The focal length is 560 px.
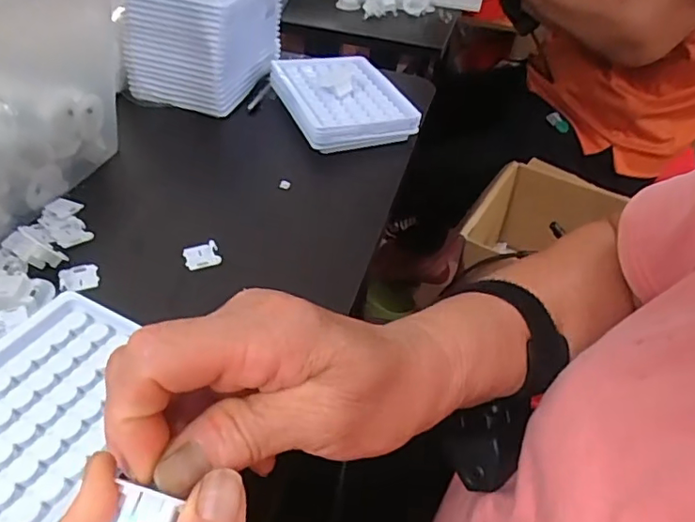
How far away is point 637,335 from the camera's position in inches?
9.64

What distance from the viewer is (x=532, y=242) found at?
0.875m

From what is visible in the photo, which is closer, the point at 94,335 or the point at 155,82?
the point at 94,335

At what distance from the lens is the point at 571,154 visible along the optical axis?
0.897 meters

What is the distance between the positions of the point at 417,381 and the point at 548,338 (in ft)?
0.339

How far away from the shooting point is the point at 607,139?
86.5 cm

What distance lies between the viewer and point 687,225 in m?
0.276

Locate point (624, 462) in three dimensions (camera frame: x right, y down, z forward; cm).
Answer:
(10.1, 7.3, 20.3)

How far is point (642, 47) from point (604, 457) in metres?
0.717

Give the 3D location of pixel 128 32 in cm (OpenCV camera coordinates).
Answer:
(-18.5, -19.3, 47.0)

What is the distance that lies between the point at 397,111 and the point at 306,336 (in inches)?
13.21

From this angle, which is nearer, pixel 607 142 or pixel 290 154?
pixel 290 154

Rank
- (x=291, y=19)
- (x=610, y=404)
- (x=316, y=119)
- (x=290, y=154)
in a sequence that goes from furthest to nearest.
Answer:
(x=291, y=19)
(x=290, y=154)
(x=316, y=119)
(x=610, y=404)

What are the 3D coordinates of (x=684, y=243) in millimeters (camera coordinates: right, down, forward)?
(167, -9, 276)

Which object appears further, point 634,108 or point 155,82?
point 634,108

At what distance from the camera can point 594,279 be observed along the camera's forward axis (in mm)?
322

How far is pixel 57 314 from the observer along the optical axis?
11.69 inches

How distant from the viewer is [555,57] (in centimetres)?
93.2

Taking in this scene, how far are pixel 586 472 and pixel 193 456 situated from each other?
0.480 feet

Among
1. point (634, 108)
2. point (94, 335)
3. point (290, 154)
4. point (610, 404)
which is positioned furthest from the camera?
point (634, 108)

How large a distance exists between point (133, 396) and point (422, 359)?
111 millimetres

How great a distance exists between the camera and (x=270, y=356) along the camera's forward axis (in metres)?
0.184
